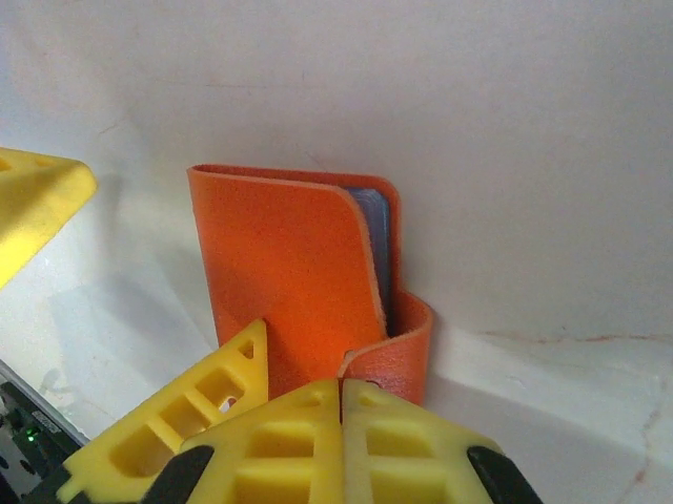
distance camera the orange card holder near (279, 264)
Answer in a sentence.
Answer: The orange card holder near (279, 264) sits about 115 millimetres away.
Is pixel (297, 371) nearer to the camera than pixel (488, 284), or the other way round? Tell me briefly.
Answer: Going with pixel (488, 284).
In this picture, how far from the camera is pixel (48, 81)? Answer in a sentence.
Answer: The depth is 182 millimetres.
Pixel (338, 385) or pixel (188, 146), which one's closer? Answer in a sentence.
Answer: Pixel (338, 385) is closest.
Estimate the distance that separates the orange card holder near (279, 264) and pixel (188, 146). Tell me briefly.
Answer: About 59 millimetres, straight-line.
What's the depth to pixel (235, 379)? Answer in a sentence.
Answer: It's about 110 millimetres away.
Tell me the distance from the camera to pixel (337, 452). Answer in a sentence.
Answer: It's roughly 62 millimetres from the lens.
